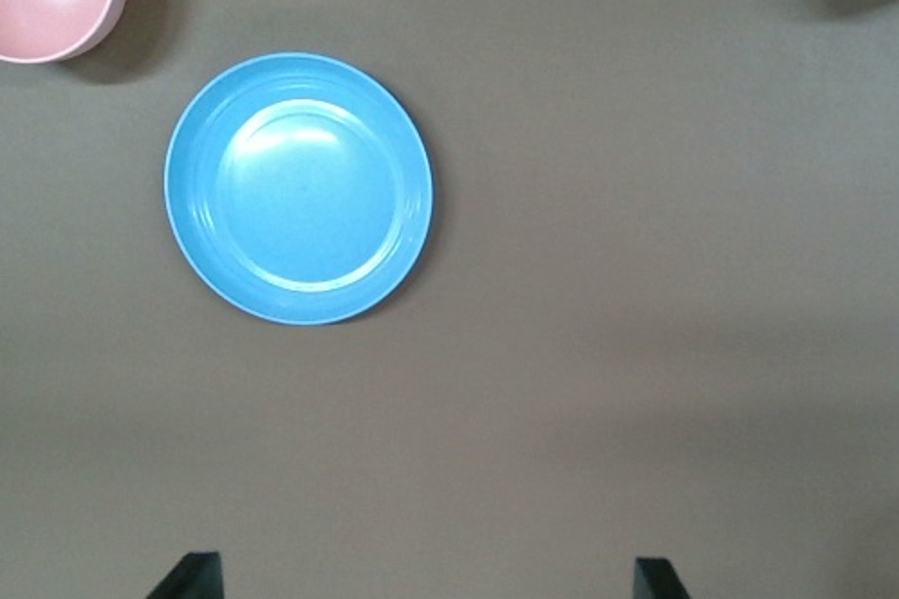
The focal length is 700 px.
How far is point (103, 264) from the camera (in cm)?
54.8
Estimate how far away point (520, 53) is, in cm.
51.6
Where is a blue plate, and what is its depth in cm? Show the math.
Position in the image: (298, 181)
Edge pixels: (298, 55), (298, 323)
Size in pixels = 323 − 55 = 268 px
Real size ≈ 19.8 cm
Distance from the camera = focal length × real size / size in pixels = 700 × 19.8 / 268 = 51.7 cm
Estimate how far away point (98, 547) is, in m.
0.597
